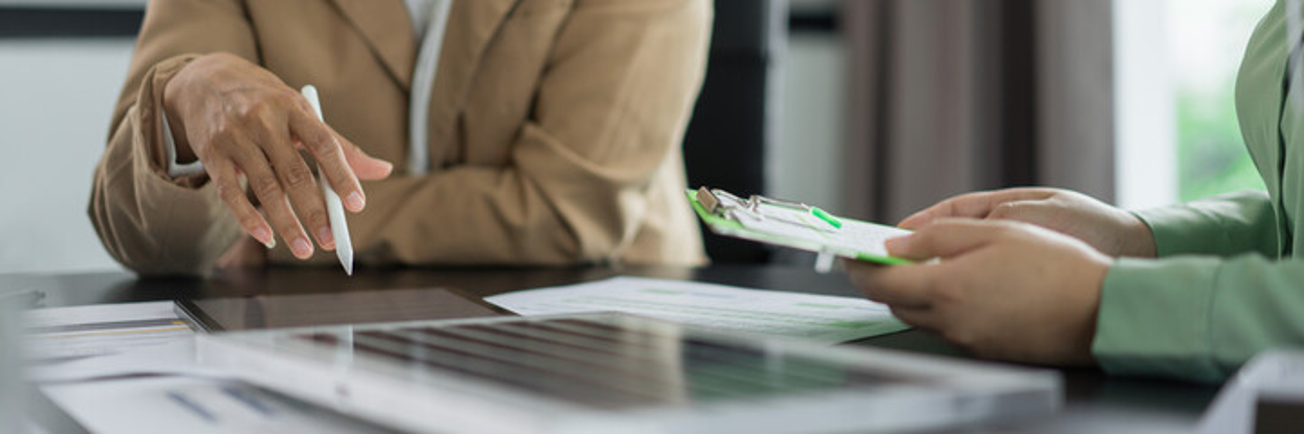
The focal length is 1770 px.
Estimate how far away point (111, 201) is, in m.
1.673
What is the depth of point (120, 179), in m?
1.656
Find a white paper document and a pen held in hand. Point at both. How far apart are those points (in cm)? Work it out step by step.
White paper document: pixel (713, 306), depth ≈ 133.7 cm
Pen held in hand: pixel (331, 198), depth ≈ 135.2 cm
Offset in the image plane ≈ 30.2 cm
Depth offset = 135.2 - 133.7 = 1.5 cm
Total distance = √(offset in the image plane² + depth offset²) = √(30.2² + 1.5²) = 30.2 cm
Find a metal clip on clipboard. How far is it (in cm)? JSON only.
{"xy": [758, 214], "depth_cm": 109.7}
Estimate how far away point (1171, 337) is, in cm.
99.7
